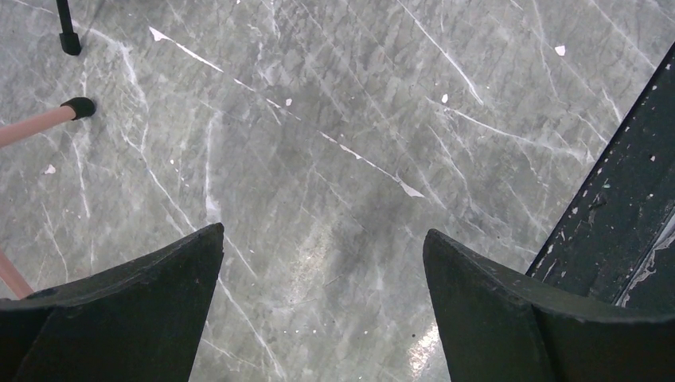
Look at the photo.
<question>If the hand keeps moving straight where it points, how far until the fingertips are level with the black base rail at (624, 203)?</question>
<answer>88 mm</answer>
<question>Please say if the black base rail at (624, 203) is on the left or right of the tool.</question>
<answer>Right</answer>
